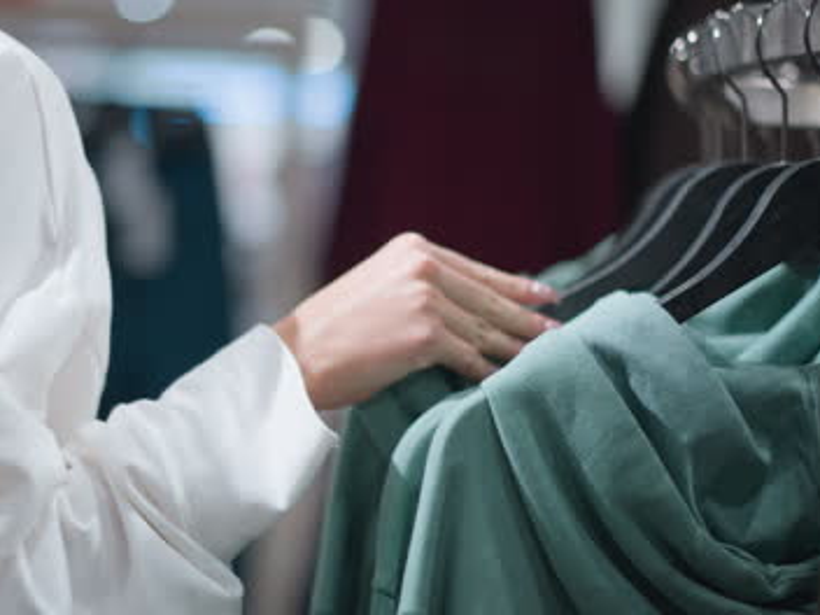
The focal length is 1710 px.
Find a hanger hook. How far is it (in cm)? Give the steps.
Pixel: (727, 75)
Opposite edges: (716, 12), (746, 159)
Size in the image = √((746 - 716)² + (159 - 12)²) = 150 px
Physical size ≈ 9.9 cm
Depth = focal length × physical size / size in the image = 1710 × 9.9 / 150 = 112.9 cm
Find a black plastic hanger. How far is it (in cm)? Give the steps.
Pixel: (655, 241)
Opposite edges: (562, 320), (753, 164)
Size in the image = √((753 - 562)² + (320 - 164)²) = 247 px
Physical size ≈ 16.4 cm
Depth = focal length × physical size / size in the image = 1710 × 16.4 / 247 = 113.5 cm
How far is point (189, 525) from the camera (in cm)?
101.4
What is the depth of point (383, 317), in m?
1.07
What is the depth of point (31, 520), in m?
0.95
